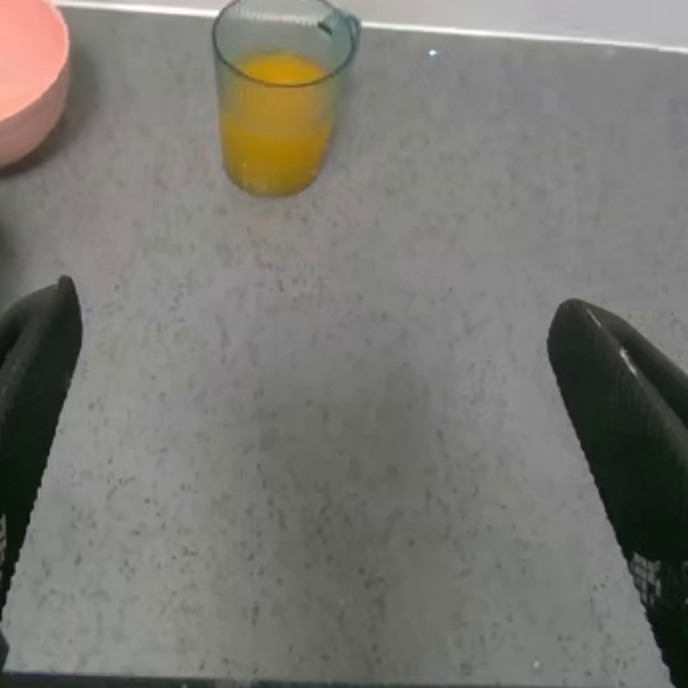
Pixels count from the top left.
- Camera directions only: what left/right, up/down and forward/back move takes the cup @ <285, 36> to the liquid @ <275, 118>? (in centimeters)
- Left: 0.7 cm, down: 6.5 cm and back: 3.4 cm.
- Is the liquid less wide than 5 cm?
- No.
